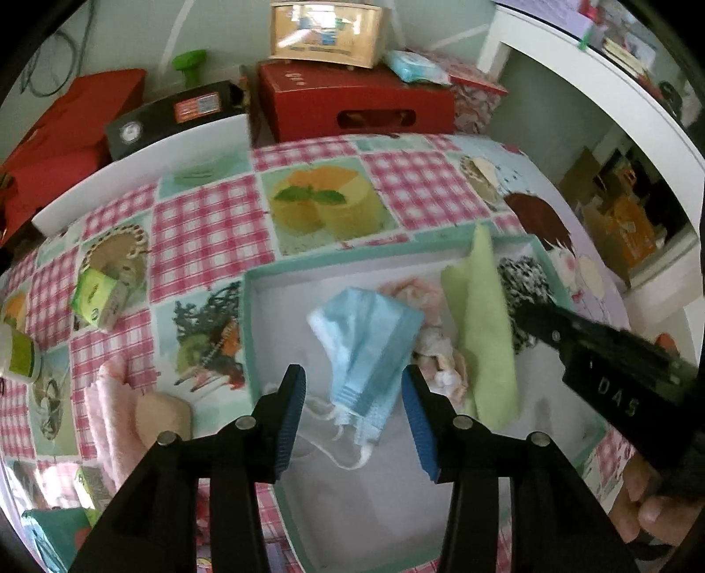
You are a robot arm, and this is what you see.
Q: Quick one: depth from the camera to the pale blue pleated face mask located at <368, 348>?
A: Maybe 15.2 cm.
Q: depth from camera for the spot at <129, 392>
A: Around 14.8 cm.
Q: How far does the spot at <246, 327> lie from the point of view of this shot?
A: Maybe 16.6 cm.
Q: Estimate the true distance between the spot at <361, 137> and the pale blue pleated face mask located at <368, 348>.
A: Looks like 28.7 cm.
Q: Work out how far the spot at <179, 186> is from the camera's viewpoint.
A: Its depth is about 23.7 cm.
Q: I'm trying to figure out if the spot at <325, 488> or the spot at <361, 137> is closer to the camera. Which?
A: The spot at <325, 488>, I think.
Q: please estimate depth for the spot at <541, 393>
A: Around 19.2 cm.
